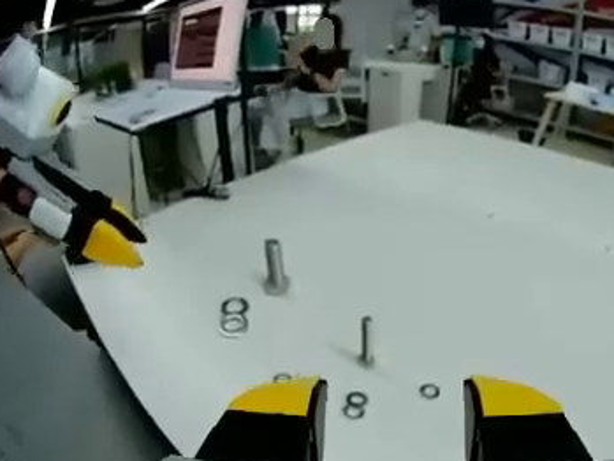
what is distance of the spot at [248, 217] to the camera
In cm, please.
I'd say 64.1 cm.
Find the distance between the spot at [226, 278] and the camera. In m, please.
I'd estimate 0.486 m.
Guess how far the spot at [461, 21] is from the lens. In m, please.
3.307 m, roughly.
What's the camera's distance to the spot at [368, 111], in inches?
Maybe 141.9 in.
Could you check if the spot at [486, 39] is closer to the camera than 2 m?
no
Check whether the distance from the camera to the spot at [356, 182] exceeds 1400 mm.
no
